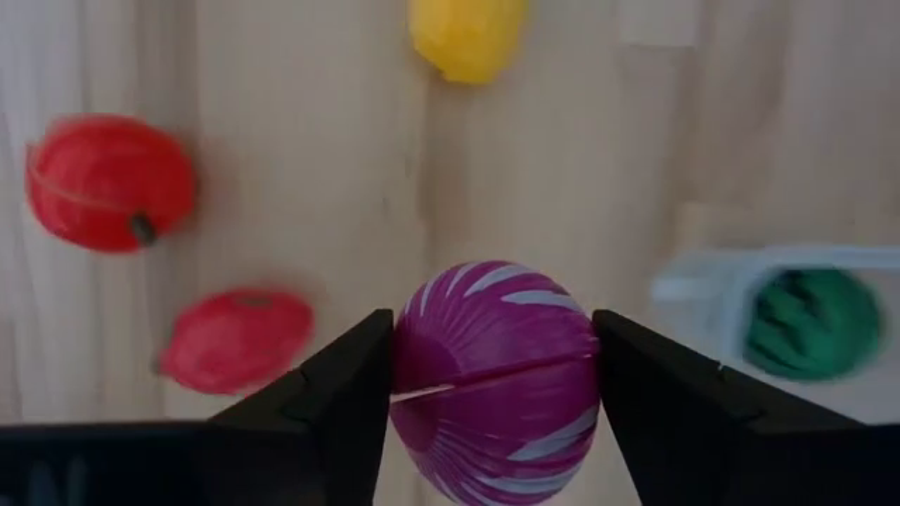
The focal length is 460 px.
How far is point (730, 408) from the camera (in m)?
0.061
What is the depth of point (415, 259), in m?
0.236
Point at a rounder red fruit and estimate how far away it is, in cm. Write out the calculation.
Position in the image: (242, 335)
Opposite edges: (173, 335), (303, 348)
Apparent size = sqrt((303 - 173)^2 + (348 - 335)^2) = 131 px
Actual size: about 5.4 cm
Depth = focal length * actual size / apparent size = 460 * 5.4 / 131 = 19.0 cm
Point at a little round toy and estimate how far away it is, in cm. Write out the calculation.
Position in the image: (110, 184)
Opposite edges: (105, 250), (116, 116)
Apparent size = sqrt((116 - 105)^2 + (250 - 116)^2) = 134 px
Actual size: about 5.4 cm
Depth = focal length * actual size / apparent size = 460 * 5.4 / 134 = 18.5 cm
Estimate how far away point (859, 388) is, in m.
0.273
